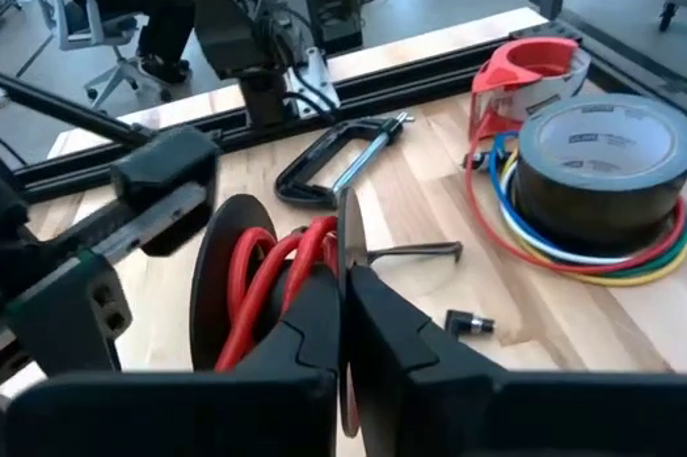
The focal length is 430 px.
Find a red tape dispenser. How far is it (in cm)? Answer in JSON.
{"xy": [532, 72], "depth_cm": 40.8}
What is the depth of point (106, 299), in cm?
13.2
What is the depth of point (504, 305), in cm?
30.9
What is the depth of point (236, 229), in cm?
12.7
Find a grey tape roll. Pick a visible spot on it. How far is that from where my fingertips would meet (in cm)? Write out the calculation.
Where the fingertips would meet: at (338, 289), depth ≈ 10.9 cm
Grey tape roll: at (608, 144), depth ≈ 31.3 cm
Ahead = object depth − fingertip depth = 31.3 − 10.9 = 20.4 cm
Right of the fingertips ≈ 22.2 cm
Down from the fingertips ≈ -7.3 cm
Total distance = √(ahead² + right² + down²) = √(20.4² + 22.2² + (-7.3)²) = 31.0 cm
